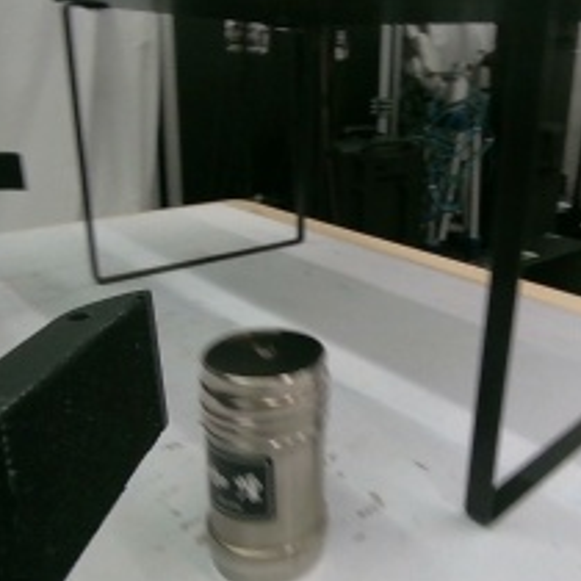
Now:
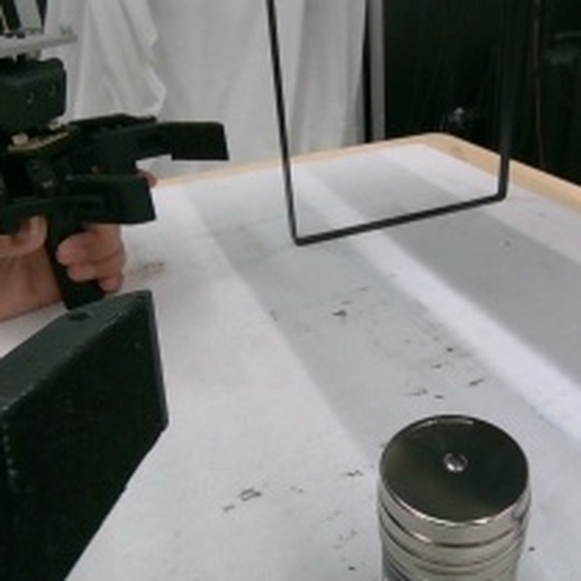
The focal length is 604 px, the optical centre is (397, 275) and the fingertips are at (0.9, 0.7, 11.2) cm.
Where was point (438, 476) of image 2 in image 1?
[252, 359]
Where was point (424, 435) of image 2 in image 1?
[238, 340]
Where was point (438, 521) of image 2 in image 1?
[253, 383]
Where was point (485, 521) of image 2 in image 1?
[292, 382]
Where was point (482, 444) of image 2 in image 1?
[287, 340]
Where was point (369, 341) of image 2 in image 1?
[180, 351]
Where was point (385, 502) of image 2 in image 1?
[207, 385]
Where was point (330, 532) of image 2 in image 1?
[153, 490]
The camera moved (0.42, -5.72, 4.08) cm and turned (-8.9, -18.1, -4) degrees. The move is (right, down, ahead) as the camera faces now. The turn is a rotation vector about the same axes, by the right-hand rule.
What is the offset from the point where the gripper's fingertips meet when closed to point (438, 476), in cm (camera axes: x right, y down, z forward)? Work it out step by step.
Same point in image 1: (252, 359)
Lens distortion: small
With the camera's turn undone = (252, 359) rotated by (8.9, 18.1, 4) degrees = (444, 260)
Disparity in y = 260 − 476 = -216 px
Pixels from centre = 260 − 275 = -15 px
Depth = (focal length × move down − pixels from centre × move ahead) / disparity = (604 × (-5.72) − (-15) × 4.08) / (-216) = (-3454.88 − (-61.2)) / (-216) = -3393.68 / (-216) = 15.7 cm
Right of the camera = (x − centre x) × depth / focal length = (438 − 397) × 15.7 / 604 = 1.1 cm
Down from the camera = (y − centre y) × depth / focal length = (476 − 275) × 15.7 / 604 = 5.2 cm
From the fingertips = (right, down, depth) − fingertips = (1.1, 5.2, 15.7) − (0.9, 0.7, 11.2) = (0.2, 4.5, 4.5) cm
Between the fingers? no
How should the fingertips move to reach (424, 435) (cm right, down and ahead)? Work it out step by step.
Same point in image 1: (238, 340)
Lens distortion: small
With the camera's turn undone = (238, 340) rotated by (8.9, 18.1, 4) degrees = (432, 240)
Disparity in y = 240 − 435 = -195 px
Pixels from centre = 240 − 275 = -35 px
Depth = (focal length × move down − pixels from centre × move ahead) / disparity = (604 × (-5.72) − (-35) × 4.08) / (-195) = (-3454.88 − (-142.8)) / (-195) = -3312.08 / (-195) = 17.0 cm
Right of the camera = (x − centre x) × depth / focal length = (424 − 397) × 17.0 / 604 = 0.8 cm
Down from the camera = (y − centre y) × depth / focal length = (435 − 275) × 17.0 / 604 = 4.5 cm
From the fingertips = (right, down, depth) − fingertips = (0.8, 4.5, 17.0) − (0.9, 0.7, 11.2) = (-0.1, 3.8, 5.8) cm
Between the fingers? no
